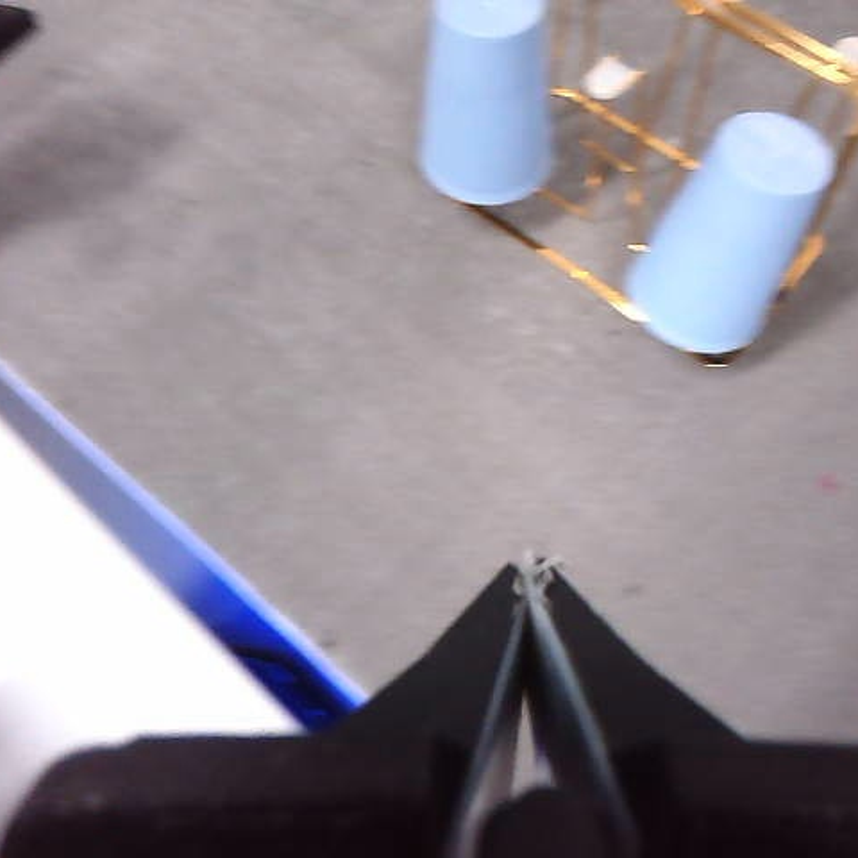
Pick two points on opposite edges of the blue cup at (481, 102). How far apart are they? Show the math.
Actual span ≈ 6.9 cm
Endpoints: (426, 102), (549, 102)
Span in the image = 549 - 426 = 123 px
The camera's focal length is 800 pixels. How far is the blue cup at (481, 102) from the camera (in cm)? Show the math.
Distance = focal length · actual span / span in the image = 800 · 6.9 / 123 = 44.9 cm
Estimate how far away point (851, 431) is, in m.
0.481
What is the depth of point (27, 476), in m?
0.437
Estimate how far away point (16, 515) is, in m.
0.427
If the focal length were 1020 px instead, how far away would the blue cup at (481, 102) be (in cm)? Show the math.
Distance = focal length · actual span / span in the image = 1020 · 6.9 / 123 = 57.2 cm
